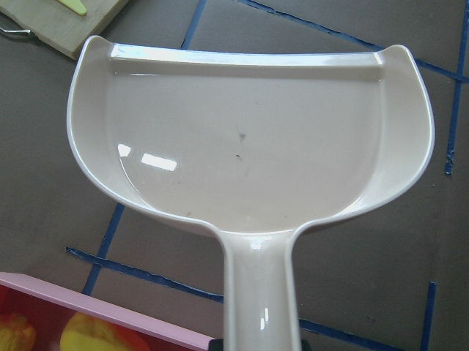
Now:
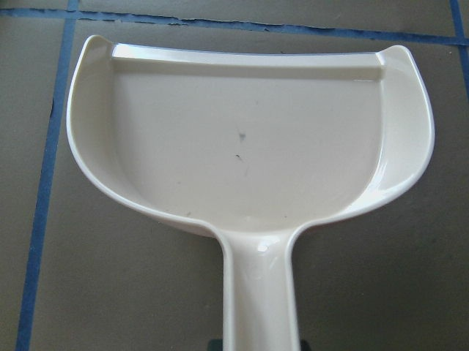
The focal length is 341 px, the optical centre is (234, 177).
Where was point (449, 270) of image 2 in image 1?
[403, 214]
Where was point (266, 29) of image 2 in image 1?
[329, 32]
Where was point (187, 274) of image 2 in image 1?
hidden
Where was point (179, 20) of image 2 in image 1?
[275, 10]
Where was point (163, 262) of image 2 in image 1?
hidden
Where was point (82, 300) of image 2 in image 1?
hidden
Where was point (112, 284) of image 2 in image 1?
hidden
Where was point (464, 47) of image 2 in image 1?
[460, 82]
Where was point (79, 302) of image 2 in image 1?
hidden
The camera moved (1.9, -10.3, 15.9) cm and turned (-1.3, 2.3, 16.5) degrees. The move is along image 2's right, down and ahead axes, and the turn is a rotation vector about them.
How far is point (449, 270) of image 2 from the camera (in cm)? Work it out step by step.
Match in image 1: (403, 214)
Lens distortion: small
Without the rotation = (403, 214) rotated by (1.3, -2.3, -16.5) degrees = (389, 159)
Shift in y = 159 - 270 = -111 px
Pixels from centre = 159 - 177 = -18 px
Depth = (focal length * move down - pixels from centre * move ahead) / shift = (341 * (-10.3) - (-18) * 15.9) / (-111) = (-3512.3 - (-286.2)) / (-111) = -3226.1 / (-111) = 29.1 cm
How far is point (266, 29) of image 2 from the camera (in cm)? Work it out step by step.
Match in image 1: (329, 32)
Lens distortion: small
Without the rotation = (329, 32) rotated by (1.3, -2.3, -16.5) degrees = (269, 5)
Shift in y = 5 - 29 = -24 px
Pixels from centre = 5 - 177 = -172 px
Depth = (focal length * move down - pixels from centre * move ahead) / shift = (341 * (-10.3) - (-172) * 15.9) / (-24) = (-3512.3 - (-2734.8)) / (-24) = -777.5 / (-24) = 32.4 cm
